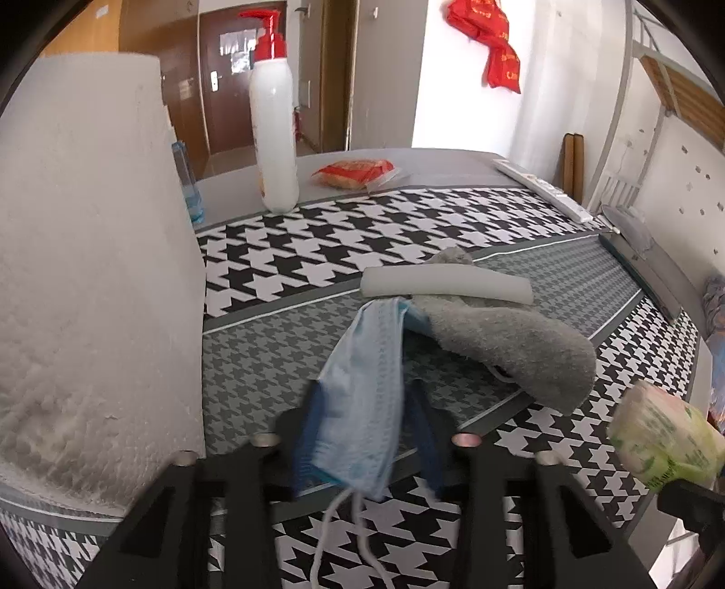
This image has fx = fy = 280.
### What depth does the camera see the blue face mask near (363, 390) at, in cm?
It's roughly 11.0 cm from the lens.

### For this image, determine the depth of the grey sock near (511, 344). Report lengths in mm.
I'd say 120 mm.

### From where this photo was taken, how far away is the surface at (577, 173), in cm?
About 152.3 cm from the camera.

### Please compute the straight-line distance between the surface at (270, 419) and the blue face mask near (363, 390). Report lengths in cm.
It comes to 5.1 cm.

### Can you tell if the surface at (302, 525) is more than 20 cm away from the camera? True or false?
false

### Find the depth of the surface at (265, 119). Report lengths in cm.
Its depth is about 17.4 cm.

